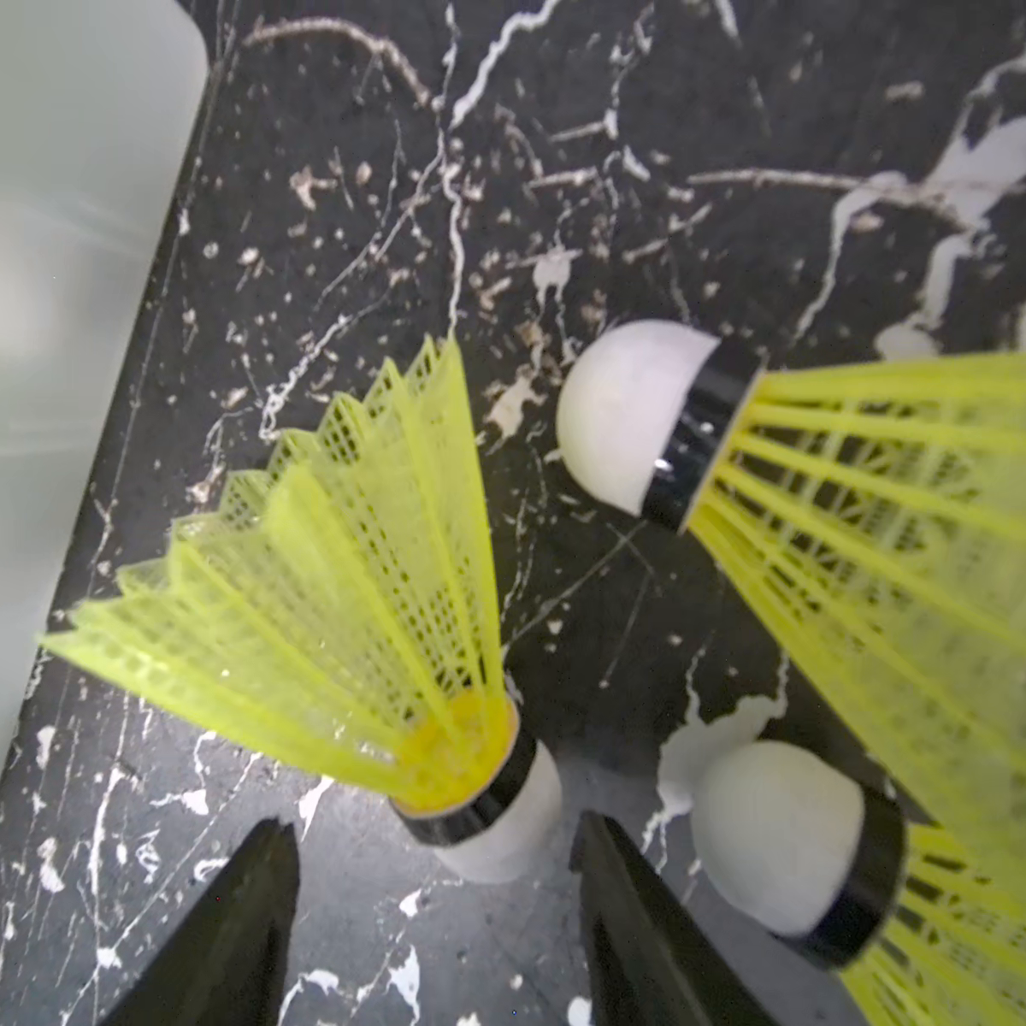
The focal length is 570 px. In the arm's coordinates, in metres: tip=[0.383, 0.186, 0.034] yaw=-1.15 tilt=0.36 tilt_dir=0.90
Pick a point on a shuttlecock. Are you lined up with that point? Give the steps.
Shuttlecock: at (994, 532)
Where the gripper would land: (441, 848)
Gap right in the image ≈ 0.058 m
Gap up in the image ≈ 0.055 m
Image right, in the arm's axes = (cos(yaw), sin(yaw)) = (cos(-1.15), sin(-1.15)) = (0.408, -0.913)
Image up, in the arm's axes = (-sin(yaw), cos(yaw)) = (0.913, 0.408)
Move = gap right * image right + gap up * image up = 0.058 * (0.408, -0.913) + 0.055 * (0.913, 0.408) = (0.074, -0.031) m
New position = tip + move = (0.383, 0.186) + (0.074, -0.031) = (0.457, 0.155) m
Distance to move = sqrt(0.074^2 + (-0.031)^2) = 0.080 m
Lined up (within 0.02 m)? 0.080 >= 0.02, so no
